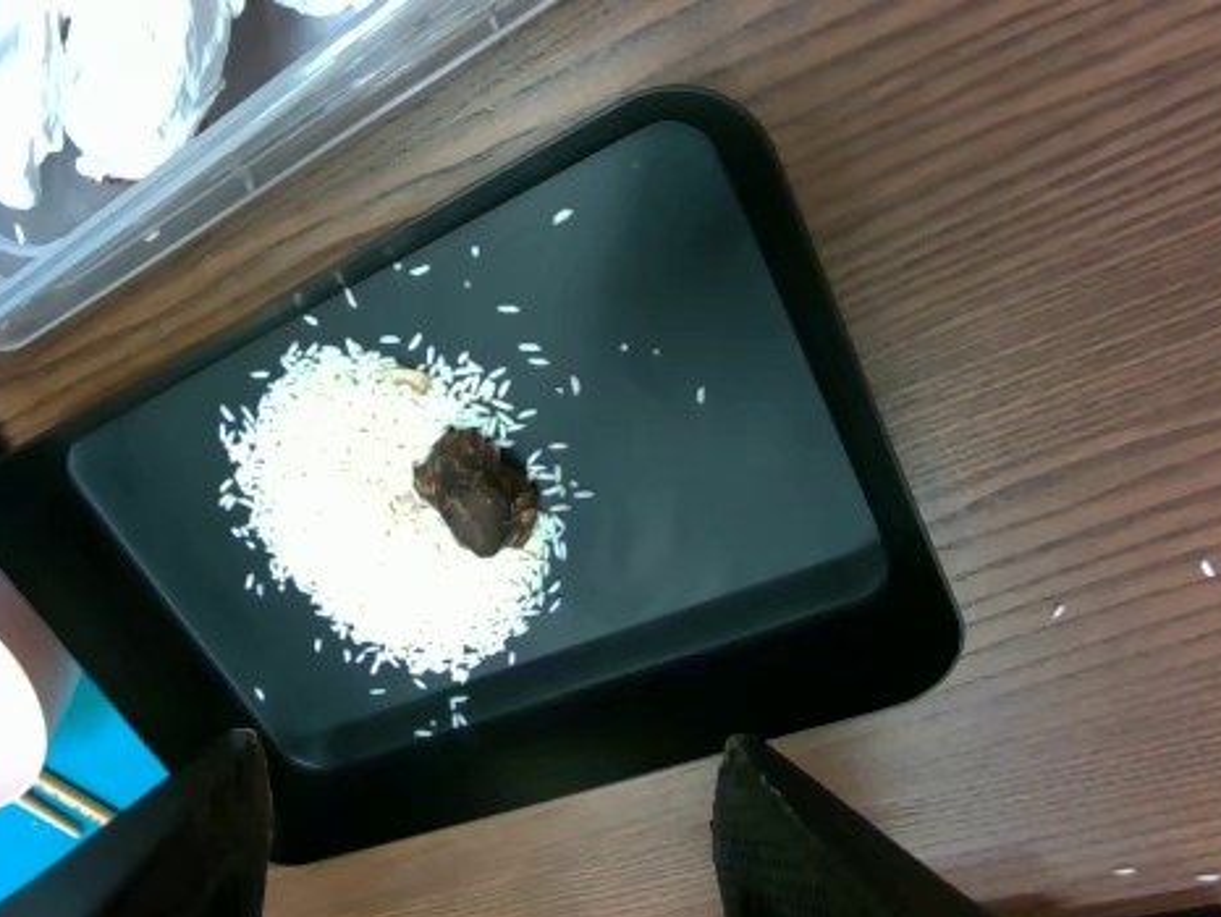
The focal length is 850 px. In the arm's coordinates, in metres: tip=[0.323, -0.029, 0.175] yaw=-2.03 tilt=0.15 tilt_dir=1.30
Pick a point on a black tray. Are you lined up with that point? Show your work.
Black tray: pixel (753, 617)
Going straight down, the gripper lands at: (580, 322)
Offset right in the picture ≈ 0.064 m
Offset up in the picture ≈ -0.100 m
Picture right, in the arm's axes = (cos(yaw), sin(yaw)) = (cos(-2.03), sin(-2.03)) = (-0.443, -0.896)
Picture up, in the arm's axes = (-sin(yaw), cos(yaw)) = (0.896, -0.443)
Move = offset right * picture right + offset up * picture up = 0.064 * (-0.443, -0.896) + (-0.100) * (0.896, -0.443) = (-0.118, -0.013) m
New position = tip + move = (0.323, -0.029) + (-0.118, -0.013) = (0.205, -0.042) m
Length of the move = sqrt((-0.118)^2 + (-0.013)^2) = 0.119 m
Lined up (within 0.02 m)? 0.119 >= 0.02, so no
